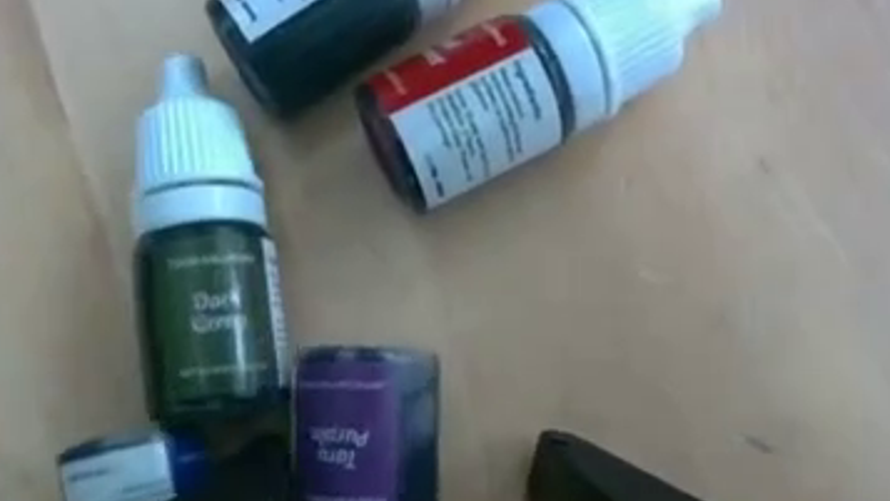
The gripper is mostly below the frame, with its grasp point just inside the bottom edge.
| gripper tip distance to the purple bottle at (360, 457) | 2 cm |
